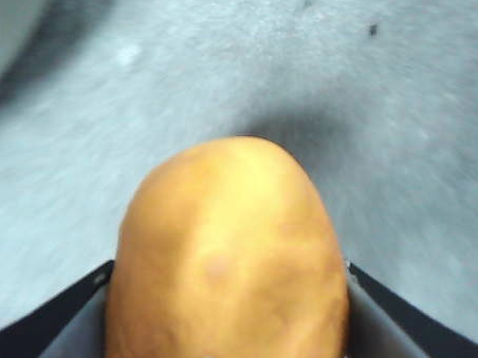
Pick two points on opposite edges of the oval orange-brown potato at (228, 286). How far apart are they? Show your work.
Actual span ≈ 5.3 cm
Opposite edges: (109, 286), (346, 286)
Apparent span = 346 - 109 = 237 px
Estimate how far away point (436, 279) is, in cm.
16.7
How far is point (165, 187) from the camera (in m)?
0.105
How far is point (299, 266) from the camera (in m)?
0.096
